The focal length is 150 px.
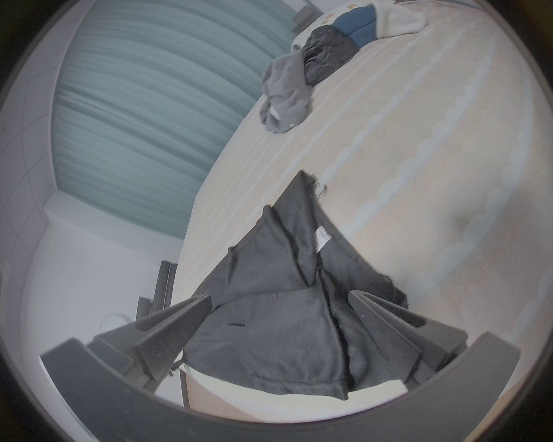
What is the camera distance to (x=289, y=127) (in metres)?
0.301

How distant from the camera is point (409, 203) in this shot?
0.324 feet

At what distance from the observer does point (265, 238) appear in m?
0.224

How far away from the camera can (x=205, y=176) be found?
5.115ft

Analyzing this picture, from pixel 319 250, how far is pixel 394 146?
137mm

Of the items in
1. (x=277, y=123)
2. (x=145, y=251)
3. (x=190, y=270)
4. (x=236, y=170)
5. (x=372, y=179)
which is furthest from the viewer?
(x=145, y=251)

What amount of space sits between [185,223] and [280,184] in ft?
7.436

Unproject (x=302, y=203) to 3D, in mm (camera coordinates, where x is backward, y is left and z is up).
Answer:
(-189, -34, 23)

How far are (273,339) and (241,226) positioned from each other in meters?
0.228

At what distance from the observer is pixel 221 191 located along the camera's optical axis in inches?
22.84

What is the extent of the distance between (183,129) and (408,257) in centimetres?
167.0

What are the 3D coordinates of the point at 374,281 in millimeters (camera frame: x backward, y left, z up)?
(-101, -79, -48)

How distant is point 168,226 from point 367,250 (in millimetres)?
2600

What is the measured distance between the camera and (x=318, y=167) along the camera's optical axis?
0.198m

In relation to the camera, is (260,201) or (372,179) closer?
(372,179)

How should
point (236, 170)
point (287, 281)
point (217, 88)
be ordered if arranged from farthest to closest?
point (217, 88) > point (236, 170) > point (287, 281)

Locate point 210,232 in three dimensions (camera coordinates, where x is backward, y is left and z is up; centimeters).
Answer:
(-50.7, 23.4, -4.3)

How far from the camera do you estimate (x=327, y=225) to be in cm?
15.6

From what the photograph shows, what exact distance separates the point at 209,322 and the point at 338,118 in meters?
0.466

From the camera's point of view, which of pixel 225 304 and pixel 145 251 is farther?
pixel 145 251

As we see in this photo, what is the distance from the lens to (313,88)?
0.991 feet

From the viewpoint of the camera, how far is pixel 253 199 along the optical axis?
1.046 ft

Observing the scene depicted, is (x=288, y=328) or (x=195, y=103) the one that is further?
(x=195, y=103)
